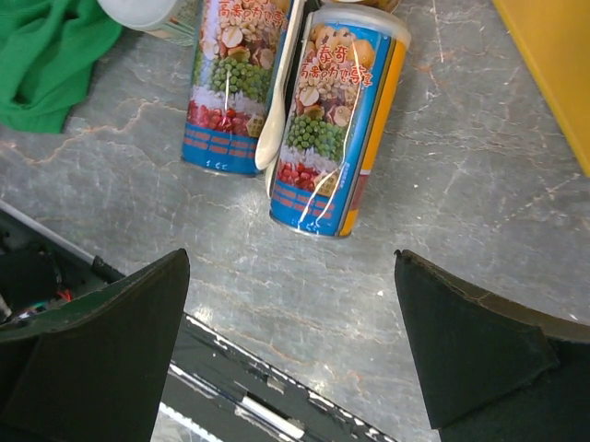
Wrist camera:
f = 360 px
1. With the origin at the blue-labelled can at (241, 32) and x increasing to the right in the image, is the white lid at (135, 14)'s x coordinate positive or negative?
Negative
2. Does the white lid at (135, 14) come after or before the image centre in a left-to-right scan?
Before
